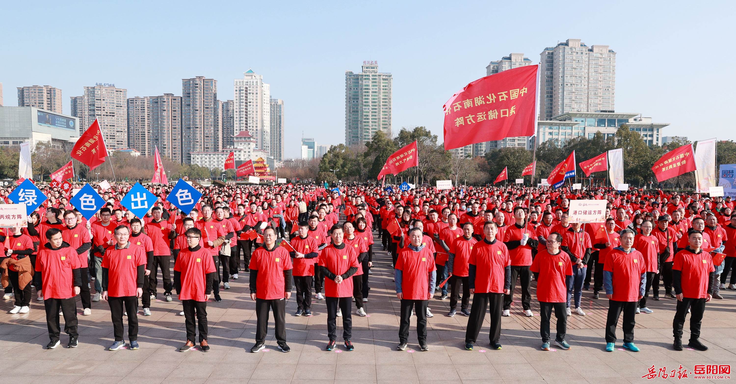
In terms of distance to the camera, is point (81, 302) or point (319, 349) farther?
point (81, 302)

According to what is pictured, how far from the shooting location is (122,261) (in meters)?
5.69

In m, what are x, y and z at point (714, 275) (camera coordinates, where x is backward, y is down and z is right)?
(-7.97, 1.52, 6.28)

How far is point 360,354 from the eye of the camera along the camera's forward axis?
558cm

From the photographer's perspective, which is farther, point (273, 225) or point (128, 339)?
point (273, 225)

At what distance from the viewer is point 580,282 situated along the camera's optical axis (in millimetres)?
7379

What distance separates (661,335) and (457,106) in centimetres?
515

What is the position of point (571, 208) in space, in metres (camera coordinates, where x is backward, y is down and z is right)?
(-7.14, 0.27, 3.29)

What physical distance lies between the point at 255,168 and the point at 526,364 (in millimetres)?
41478

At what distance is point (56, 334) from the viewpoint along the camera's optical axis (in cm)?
577

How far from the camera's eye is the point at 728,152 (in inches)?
1864

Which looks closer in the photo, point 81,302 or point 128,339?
point 128,339

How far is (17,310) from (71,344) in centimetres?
244

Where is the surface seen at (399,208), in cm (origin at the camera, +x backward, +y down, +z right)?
(-1060, 40, 76)

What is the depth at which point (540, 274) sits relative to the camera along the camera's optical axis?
5879mm

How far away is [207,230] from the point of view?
838 centimetres

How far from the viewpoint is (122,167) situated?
79375 mm

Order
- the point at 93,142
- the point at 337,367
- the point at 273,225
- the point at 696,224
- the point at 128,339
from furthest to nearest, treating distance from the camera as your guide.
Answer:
the point at 93,142 → the point at 273,225 → the point at 696,224 → the point at 128,339 → the point at 337,367

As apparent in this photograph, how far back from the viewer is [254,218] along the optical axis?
10734 mm

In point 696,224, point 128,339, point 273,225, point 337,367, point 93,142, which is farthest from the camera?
point 93,142

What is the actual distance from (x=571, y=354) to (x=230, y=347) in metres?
4.40

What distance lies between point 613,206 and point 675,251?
21.4 feet

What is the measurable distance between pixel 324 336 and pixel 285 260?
1.38 meters
